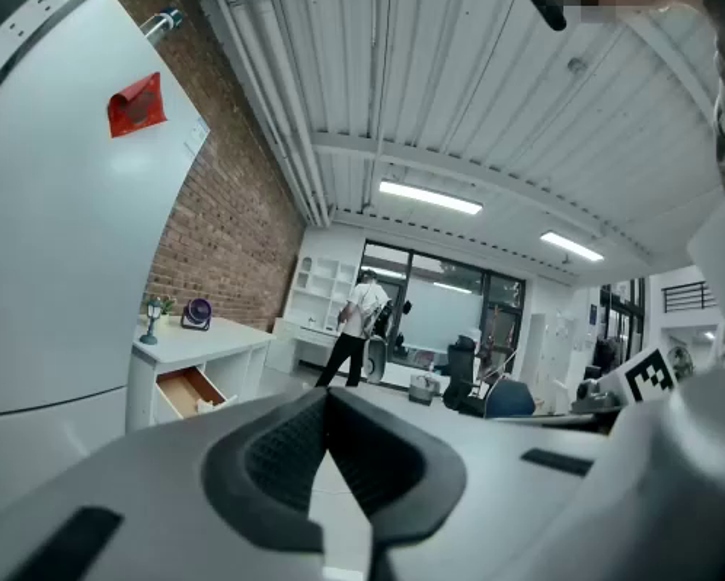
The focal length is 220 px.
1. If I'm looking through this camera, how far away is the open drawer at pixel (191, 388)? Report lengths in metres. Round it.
around 0.8 m
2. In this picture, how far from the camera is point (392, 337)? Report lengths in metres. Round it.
around 4.0 m
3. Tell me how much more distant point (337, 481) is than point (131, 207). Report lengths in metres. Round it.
around 0.9 m
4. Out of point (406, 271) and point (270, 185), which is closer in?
point (270, 185)
